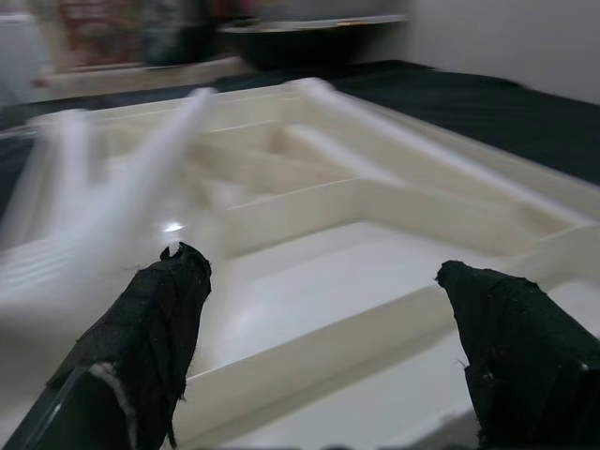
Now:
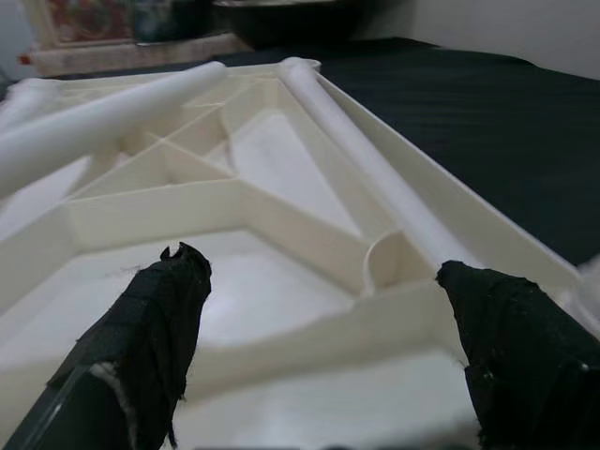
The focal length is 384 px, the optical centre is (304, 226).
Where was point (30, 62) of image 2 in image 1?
[44, 85]
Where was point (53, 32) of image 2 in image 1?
[66, 57]
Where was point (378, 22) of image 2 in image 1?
[377, 46]
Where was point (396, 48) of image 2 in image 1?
[394, 70]
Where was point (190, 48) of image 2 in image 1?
[197, 71]
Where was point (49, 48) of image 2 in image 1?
[62, 72]
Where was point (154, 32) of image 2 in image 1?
[162, 56]
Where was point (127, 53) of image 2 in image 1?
[136, 76]
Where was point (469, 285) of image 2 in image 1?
on the gripper
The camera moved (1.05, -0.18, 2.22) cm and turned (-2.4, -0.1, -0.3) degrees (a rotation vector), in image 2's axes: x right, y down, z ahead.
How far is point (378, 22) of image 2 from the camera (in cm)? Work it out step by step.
Same point in image 1: (377, 46)
Lens distortion: small
With the camera's turn undone = (377, 46) rotated by (2.4, 0.1, 0.3) degrees = (380, 26)
Parallax in y = 26 − 22 = 4 px, too small to triangulate
Estimated depth ≈ 86.9 cm
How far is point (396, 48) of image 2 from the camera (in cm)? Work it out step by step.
Same point in image 1: (394, 70)
Lens distortion: small
With the camera's turn undone = (394, 70) rotated by (2.4, 0.1, 0.3) degrees = (397, 51)
Parallax in y = 51 − 48 = 3 px, too small to triangulate
Estimated depth ≈ 76.4 cm
